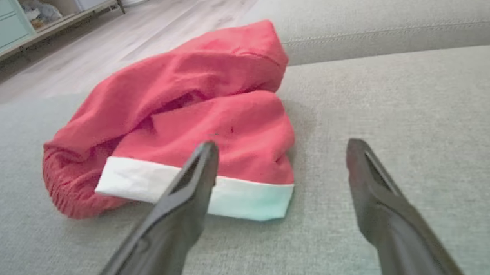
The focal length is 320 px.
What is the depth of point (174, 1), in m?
2.814
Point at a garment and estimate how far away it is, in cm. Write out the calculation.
Pixel: (192, 96)
Edges: (70, 120), (288, 120)
Size in pixels = 288 - 70 = 218 px
True size ≈ 13.6 cm
Distance from the camera = focal length · true size / size in pixels = 320 · 13.6 / 218 = 20.0 cm
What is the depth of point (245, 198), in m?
0.169
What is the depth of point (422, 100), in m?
0.249
